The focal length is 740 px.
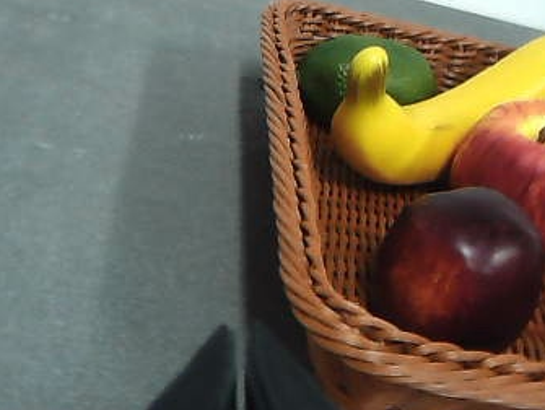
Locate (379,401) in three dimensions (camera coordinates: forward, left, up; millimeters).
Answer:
(254, -36, -66)

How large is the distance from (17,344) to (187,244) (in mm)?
91

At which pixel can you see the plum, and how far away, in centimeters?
(459,267), 27.2 centimeters

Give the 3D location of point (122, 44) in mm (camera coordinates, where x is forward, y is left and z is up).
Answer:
(469, 97, 104)

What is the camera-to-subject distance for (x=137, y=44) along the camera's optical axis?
1.557ft

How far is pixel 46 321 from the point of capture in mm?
269

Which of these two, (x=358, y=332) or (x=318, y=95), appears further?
(x=318, y=95)

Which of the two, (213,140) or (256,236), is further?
(213,140)

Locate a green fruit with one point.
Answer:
[335,70]

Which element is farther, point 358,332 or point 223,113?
point 223,113

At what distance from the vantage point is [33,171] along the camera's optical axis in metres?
0.337

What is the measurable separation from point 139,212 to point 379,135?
117 mm

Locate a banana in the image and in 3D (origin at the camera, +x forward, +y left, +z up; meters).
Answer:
(449, 111), at (0.388, -0.092, 0.049)

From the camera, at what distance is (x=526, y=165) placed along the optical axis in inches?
13.08

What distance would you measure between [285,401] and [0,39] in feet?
1.278

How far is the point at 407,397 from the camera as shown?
0.823 ft

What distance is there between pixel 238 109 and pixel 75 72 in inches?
3.85

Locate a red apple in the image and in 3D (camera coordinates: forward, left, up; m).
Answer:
[536, 163], at (0.331, -0.116, 0.019)

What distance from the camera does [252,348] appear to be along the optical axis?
114 mm

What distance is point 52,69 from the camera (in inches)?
16.45

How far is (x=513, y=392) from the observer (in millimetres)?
223

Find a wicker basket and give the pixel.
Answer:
(360, 347)
